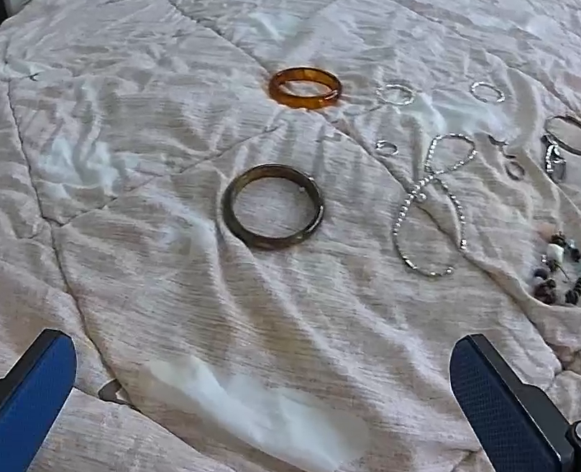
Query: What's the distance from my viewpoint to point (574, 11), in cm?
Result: It's about 69.0cm away.
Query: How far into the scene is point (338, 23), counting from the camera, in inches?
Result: Looks like 21.2in.
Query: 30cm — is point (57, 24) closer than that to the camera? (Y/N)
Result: N
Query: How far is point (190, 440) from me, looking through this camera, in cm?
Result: Close to 23.0cm.
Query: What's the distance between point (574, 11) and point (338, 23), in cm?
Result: Around 57.6cm, point to point.
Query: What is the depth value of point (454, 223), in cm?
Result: It's 32.4cm away.
